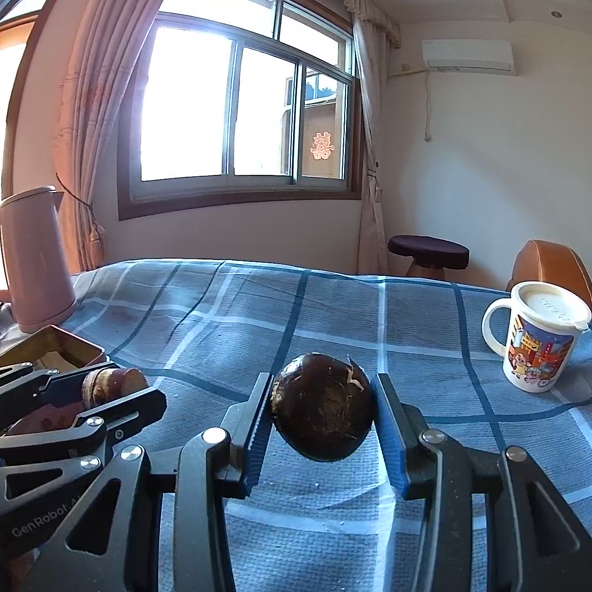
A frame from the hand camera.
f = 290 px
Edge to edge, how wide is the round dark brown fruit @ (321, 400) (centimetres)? 4 centimetres wide.
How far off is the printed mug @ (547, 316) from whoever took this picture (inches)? Around 8 inches.
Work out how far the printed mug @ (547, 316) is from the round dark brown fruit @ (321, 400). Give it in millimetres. Somewhere around 248 millimetres.
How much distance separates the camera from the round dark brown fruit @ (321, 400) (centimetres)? The round dark brown fruit @ (321, 400) sits about 10 centimetres away.
